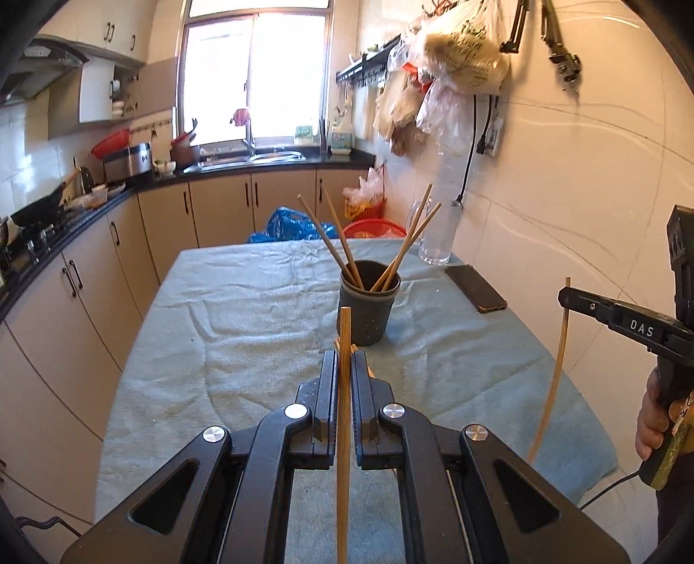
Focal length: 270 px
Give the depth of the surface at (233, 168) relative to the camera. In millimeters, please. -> ~1268 mm.
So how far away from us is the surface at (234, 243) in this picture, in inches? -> ~59.1 in.
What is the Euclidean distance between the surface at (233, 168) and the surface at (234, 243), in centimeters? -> ~45.7 cm.
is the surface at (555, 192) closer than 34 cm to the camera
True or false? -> False.
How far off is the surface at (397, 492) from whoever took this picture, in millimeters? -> ~209 mm.
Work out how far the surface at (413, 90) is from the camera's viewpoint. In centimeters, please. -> ~78.0 cm.
